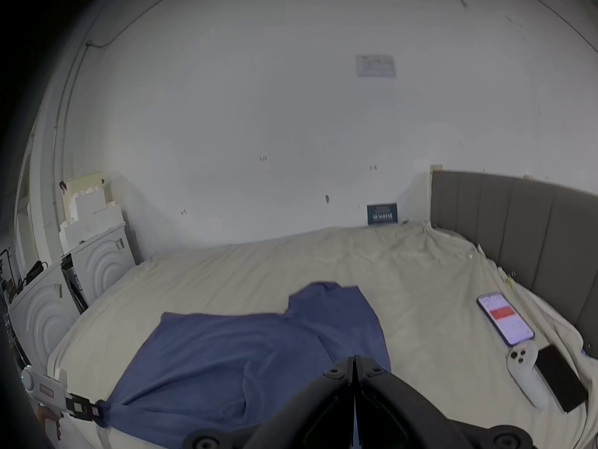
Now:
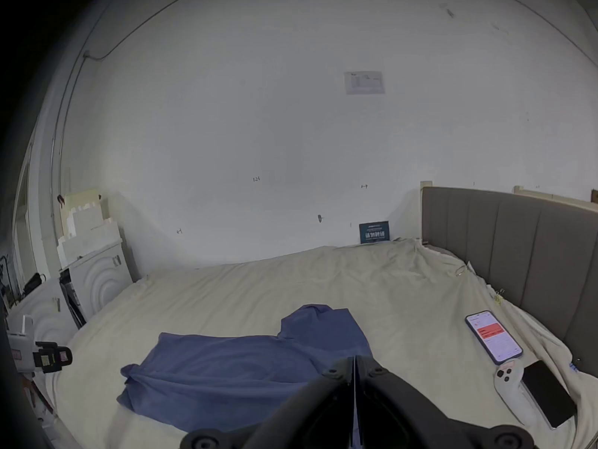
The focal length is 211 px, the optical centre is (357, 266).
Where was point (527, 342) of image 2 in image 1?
[539, 326]
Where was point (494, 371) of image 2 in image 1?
[507, 352]
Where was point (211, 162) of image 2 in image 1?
[217, 142]
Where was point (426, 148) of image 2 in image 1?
[437, 132]
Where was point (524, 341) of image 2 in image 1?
[535, 324]
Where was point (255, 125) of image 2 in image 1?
[262, 105]
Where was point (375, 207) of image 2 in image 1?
[383, 189]
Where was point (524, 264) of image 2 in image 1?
[536, 248]
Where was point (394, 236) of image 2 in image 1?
[402, 219]
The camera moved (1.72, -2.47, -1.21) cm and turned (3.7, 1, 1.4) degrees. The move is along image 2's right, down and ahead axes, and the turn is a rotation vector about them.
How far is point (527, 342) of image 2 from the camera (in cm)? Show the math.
Match in image 1: (539, 326)
Lens distortion: too large to triangulate
Depth by eye: about 35.2 cm
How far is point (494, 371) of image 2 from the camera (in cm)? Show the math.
Match in image 1: (507, 352)
Lens distortion: too large to triangulate
Depth by eye: about 33.1 cm
